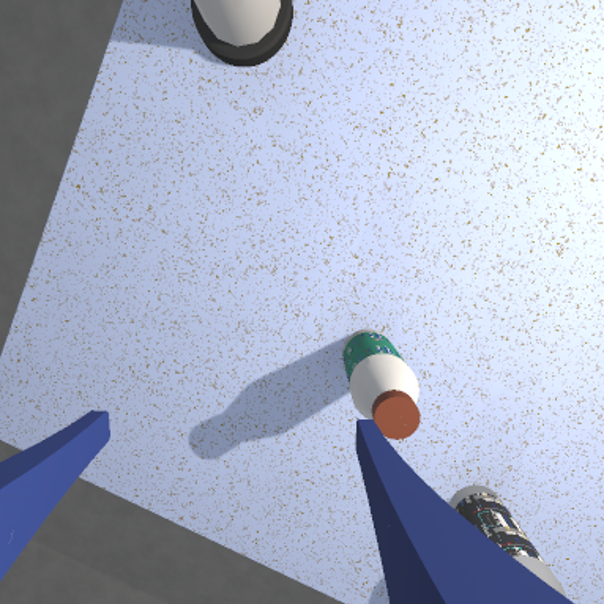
Along the tool axis, the bottle at (382, 384) sits beyond the tool tip by 149 mm.
Along the tool axis, the spot at (535, 59) sits beyond the tool tip by 287 mm.
Along the tool axis, the spot at (260, 295) sits beyond the tool tip by 294 mm.
Along the tool axis, the spot at (429, 248) sits beyond the tool tip by 287 mm.
